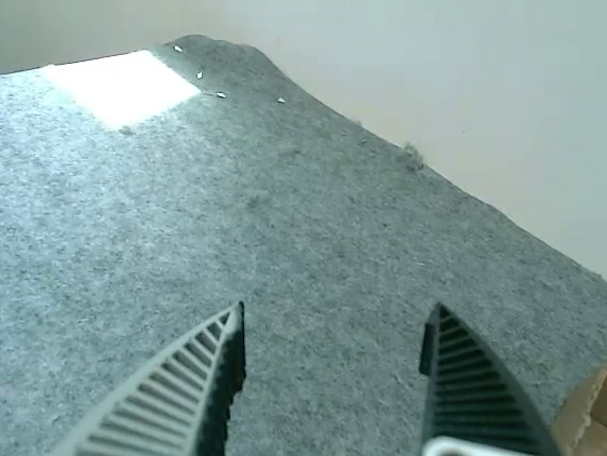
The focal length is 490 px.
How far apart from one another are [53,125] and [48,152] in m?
0.035

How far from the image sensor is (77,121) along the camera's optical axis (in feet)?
1.312

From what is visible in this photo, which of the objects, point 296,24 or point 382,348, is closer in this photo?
point 382,348

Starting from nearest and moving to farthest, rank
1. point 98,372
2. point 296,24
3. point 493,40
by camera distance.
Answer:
point 98,372, point 493,40, point 296,24

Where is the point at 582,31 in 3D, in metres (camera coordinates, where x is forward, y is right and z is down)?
(0.408, 0.229, -0.161)

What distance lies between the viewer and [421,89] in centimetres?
53.0

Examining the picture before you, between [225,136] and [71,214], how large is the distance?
16.1 cm

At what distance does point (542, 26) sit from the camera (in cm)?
42.5

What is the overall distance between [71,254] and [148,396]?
9.71 inches

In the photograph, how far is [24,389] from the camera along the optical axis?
242 mm

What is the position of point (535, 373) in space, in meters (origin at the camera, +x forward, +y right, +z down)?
(0.370, 0.175, 0.110)

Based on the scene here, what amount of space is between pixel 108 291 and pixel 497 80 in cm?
39.3

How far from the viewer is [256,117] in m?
0.485

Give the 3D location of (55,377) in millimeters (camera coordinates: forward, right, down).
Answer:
(247, -127, 76)

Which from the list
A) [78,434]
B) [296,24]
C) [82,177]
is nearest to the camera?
[78,434]

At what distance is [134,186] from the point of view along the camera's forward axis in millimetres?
365

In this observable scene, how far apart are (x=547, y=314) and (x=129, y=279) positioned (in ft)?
1.115

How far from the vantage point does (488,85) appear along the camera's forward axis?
1.567 feet

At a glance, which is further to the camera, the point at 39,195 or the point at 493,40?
the point at 493,40

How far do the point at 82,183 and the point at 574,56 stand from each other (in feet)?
1.346

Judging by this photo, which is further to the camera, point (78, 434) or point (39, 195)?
point (39, 195)

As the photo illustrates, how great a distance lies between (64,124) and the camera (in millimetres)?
392

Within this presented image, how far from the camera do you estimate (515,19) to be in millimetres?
437
